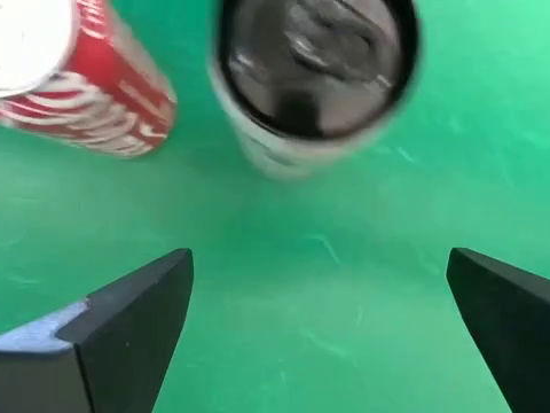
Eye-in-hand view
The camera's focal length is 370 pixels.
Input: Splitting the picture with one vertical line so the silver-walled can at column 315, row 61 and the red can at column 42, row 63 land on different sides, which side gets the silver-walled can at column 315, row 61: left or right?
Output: right
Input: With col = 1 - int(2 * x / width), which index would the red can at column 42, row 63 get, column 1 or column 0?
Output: column 1
